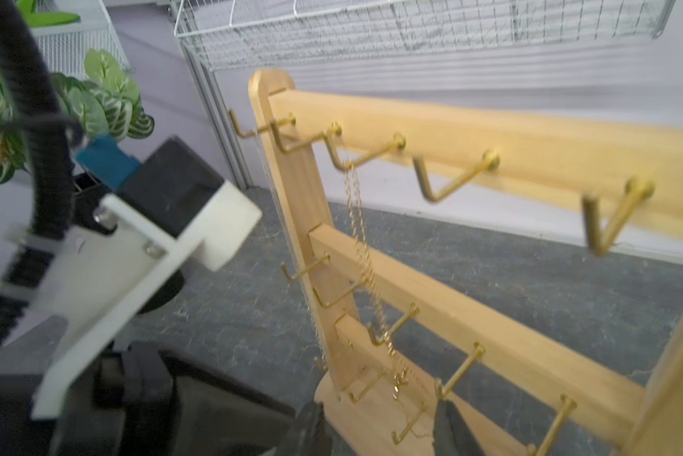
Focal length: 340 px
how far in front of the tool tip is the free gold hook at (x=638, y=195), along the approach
1.6 centimeters in the pointing direction.
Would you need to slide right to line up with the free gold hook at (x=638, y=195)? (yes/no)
yes
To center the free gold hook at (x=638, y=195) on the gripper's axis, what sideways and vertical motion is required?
It's 6.4 centimeters to the right and 5.8 centimeters up in the gripper's frame.
